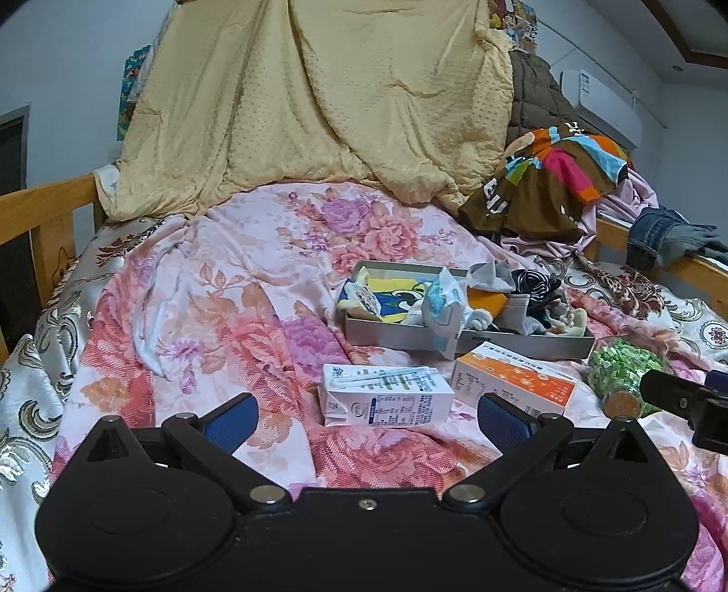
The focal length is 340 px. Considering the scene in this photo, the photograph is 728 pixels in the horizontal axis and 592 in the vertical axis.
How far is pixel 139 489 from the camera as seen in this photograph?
0.051 m

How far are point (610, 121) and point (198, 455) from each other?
225.8 centimetres

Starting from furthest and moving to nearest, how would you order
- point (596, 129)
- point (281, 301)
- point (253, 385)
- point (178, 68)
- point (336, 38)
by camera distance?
point (596, 129) → point (336, 38) → point (178, 68) → point (281, 301) → point (253, 385)

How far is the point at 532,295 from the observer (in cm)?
43.3

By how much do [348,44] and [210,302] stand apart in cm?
109.5

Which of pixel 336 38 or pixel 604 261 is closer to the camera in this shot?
pixel 604 261

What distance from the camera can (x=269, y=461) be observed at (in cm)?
19.6

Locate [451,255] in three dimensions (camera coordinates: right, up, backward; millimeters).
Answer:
(184, 130, -734)

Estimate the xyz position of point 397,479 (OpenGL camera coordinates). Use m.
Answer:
(0.020, -0.111, -0.210)

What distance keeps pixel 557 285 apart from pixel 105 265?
2.061ft

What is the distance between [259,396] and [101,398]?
0.378 ft

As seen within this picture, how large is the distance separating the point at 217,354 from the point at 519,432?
221mm

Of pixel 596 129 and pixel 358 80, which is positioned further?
pixel 596 129

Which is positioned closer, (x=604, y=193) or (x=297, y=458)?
(x=297, y=458)

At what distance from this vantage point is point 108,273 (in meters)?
0.320

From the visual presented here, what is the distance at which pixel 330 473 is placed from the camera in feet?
0.687

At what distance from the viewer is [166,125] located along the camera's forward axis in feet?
2.498

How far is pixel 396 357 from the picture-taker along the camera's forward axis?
0.396 m

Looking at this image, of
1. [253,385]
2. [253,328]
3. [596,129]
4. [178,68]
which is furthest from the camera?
[596,129]

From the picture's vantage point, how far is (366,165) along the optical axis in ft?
2.733

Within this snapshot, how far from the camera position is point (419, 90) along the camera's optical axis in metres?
0.976

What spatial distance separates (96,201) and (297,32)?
839mm

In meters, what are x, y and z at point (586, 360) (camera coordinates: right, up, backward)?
(0.319, -0.068, -0.422)
